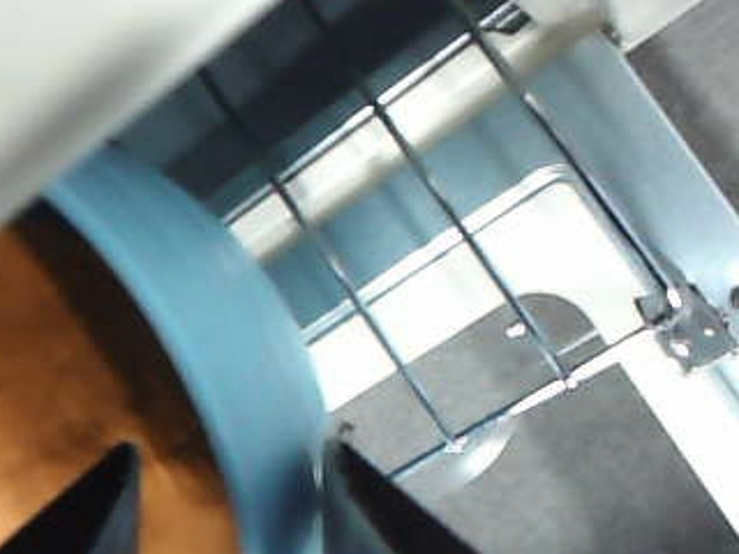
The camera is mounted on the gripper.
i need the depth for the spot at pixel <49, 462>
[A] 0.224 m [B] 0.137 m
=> B
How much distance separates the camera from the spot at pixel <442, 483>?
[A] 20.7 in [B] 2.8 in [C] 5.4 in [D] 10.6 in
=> D
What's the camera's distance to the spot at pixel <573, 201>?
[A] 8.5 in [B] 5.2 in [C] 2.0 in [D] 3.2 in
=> A
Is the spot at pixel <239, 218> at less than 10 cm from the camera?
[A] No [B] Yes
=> A
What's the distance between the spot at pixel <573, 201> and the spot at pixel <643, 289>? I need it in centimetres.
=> 2.2 cm
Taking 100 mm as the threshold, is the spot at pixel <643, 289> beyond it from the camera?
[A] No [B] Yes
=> B
